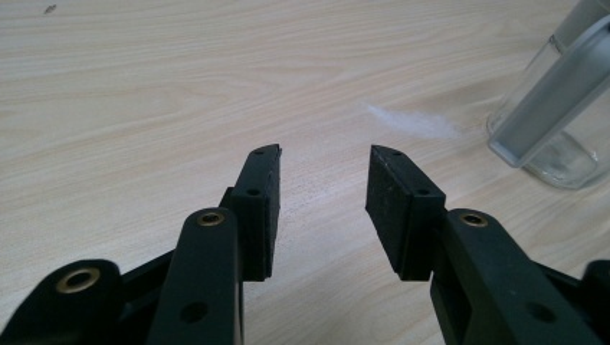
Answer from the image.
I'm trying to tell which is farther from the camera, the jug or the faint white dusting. The faint white dusting.
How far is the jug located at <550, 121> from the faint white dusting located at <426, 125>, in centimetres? 7.8 centimetres.
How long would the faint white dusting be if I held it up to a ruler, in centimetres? 5.7 centimetres.
